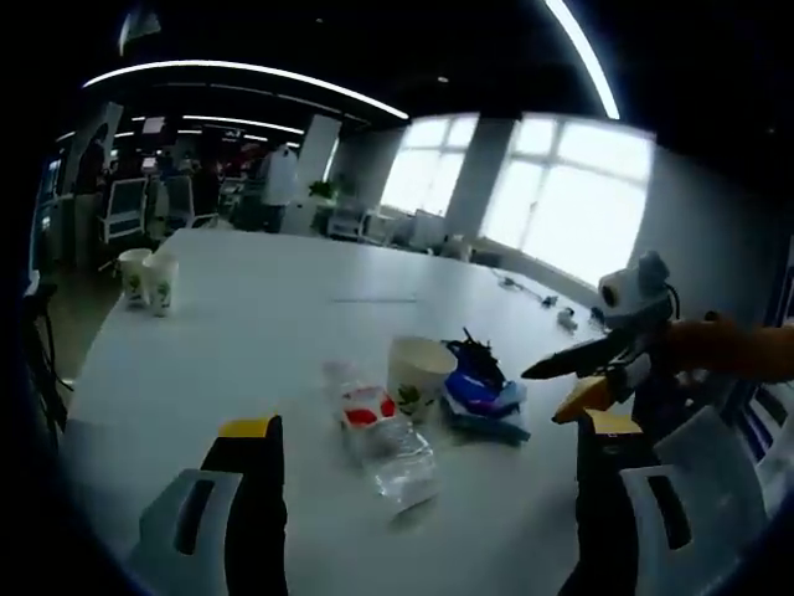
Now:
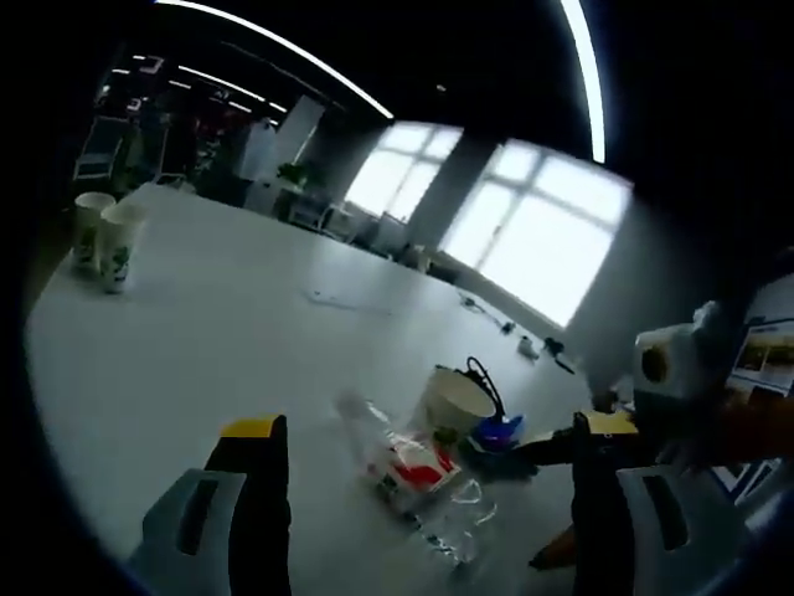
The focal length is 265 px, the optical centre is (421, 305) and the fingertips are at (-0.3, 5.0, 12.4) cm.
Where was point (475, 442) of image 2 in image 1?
[458, 406]
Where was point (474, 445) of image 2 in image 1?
[454, 408]
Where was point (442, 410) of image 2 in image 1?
[400, 370]
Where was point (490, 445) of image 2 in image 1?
[475, 408]
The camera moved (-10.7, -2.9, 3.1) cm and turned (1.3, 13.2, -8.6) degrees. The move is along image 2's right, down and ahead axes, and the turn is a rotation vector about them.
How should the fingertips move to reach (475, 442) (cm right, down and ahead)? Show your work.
In image 1: (458, 406)
Lens distortion: large, but it has little effect on this depth
With the camera's turn undone = (458, 406) rotated by (-1.3, -13.2, 8.6) degrees = (381, 413)
Parallax in x = 381 - 475 = -94 px
Pixels from centre = 381 - 421 = -40 px
Depth = (focal length * move right - pixels from centre * move ahead) / parallax = (265 * (-10.7) - (-40) * 3.1) / (-94) = (-2835.5 - (-124)) / (-94) = -2711.5 / (-94) = 28.8 cm
Right of the camera: about 6.7 cm
Down from the camera: about 16.7 cm
From the fingertips = (right, down, depth) - fingertips = (6.7, 16.7, 28.8) - (-0.3, 5.0, 12.4) = (7.0, 11.7, 16.4) cm
Would closing now pinch that exact spot? no
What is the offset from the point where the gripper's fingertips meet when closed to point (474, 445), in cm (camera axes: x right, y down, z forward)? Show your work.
In image 1: (454, 408)
Lens distortion: large, but it has little effect on this depth
With the camera's turn undone = (454, 408) rotated by (-1.3, -13.2, 8.6) degrees = (376, 415)
Parallax in x = 376 - 474 = -98 px
Pixels from centre = 376 - 421 = -45 px
Depth = (focal length * move right - pixels from centre * move ahead) / parallax = (265 * (-10.7) - (-45) * 3.1) / (-98) = (-2835.5 - (-139.5)) / (-98) = -2696 / (-98) = 27.5 cm
Right of the camera: about 6.2 cm
Down from the camera: about 16.3 cm
From the fingertips = (right, down, depth) - fingertips = (6.2, 16.3, 27.5) - (-0.3, 5.0, 12.4) = (6.5, 11.3, 15.1) cm
Would closing now pinch that exact spot? no
